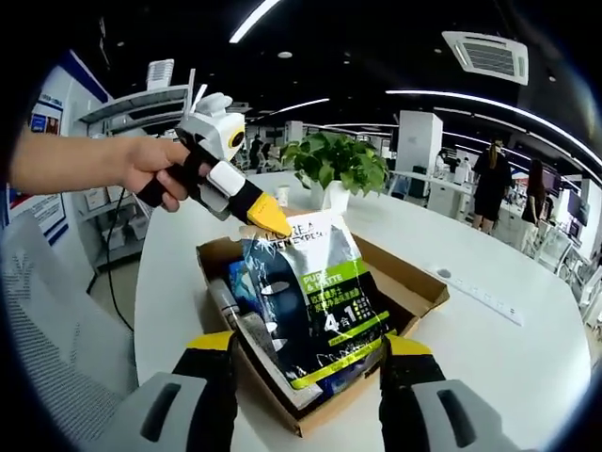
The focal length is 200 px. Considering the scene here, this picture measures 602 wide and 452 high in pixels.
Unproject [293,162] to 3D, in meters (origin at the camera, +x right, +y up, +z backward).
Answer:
(-0.049, 0.272, -0.639)

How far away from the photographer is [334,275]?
0.189 meters

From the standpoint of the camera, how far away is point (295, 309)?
166 millimetres

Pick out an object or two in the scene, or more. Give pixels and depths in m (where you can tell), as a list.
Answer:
- long white power strip (476, 291): 0.325 m
- large white table (527, 357)
- white pot (336, 196): 0.680 m
- open brown cardboard box (414, 282): 0.315 m
- soft dark pouch (315, 302): 0.173 m

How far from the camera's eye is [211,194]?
0.554 feet

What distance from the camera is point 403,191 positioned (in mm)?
3833

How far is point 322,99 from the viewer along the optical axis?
14.337ft

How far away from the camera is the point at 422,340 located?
23.8 cm

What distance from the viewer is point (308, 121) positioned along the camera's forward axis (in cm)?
566.8

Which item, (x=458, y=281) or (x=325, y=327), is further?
(x=458, y=281)

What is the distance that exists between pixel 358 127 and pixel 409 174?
10.618 feet

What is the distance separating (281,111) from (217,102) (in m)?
6.544

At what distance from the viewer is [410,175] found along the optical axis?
10.122 feet

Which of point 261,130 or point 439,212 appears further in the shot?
point 261,130

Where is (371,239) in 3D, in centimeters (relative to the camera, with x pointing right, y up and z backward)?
(17.9, 0.7, -54.7)

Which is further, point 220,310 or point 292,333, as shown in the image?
point 220,310

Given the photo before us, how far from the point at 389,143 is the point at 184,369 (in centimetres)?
651.4

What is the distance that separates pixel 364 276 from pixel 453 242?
57.4cm
